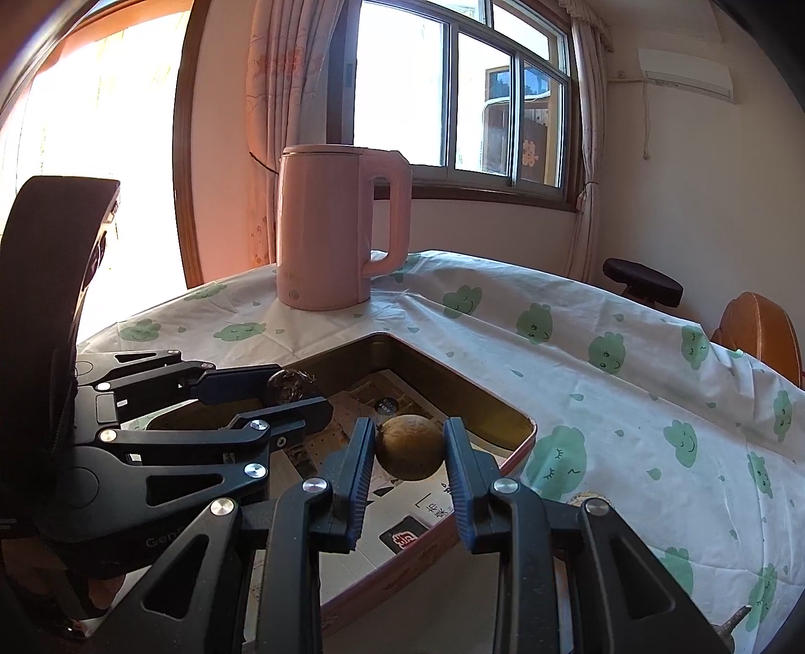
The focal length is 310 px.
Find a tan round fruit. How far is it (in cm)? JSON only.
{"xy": [410, 447], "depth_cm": 10.6}
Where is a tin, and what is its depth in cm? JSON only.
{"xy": [512, 428], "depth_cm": 18.0}
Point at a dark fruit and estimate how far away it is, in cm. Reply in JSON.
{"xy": [289, 385], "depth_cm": 15.9}
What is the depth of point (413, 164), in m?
1.186
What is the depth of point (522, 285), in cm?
35.8
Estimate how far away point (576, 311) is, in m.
0.319
